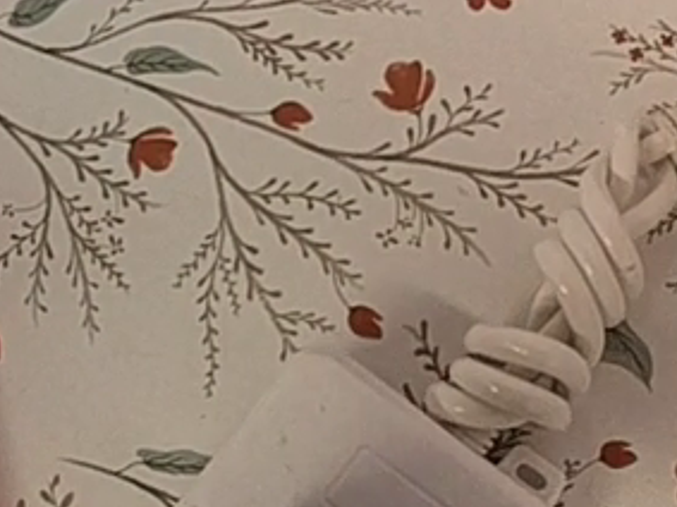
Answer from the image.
distance from camera to pixel [328, 429]?
(A) 307 mm (B) 165 mm (C) 48 mm (D) 89 mm

B

distance from camera to pixel [371, 8]?
(A) 52 mm (B) 226 mm (C) 108 mm

B

How far away does pixel [589, 359] sit from the point where this was shot?
(A) 343 mm (B) 84 mm (C) 169 mm

C

What's the camera's distance to pixel [541, 99]?
(A) 313 mm (B) 470 mm (C) 208 mm

C

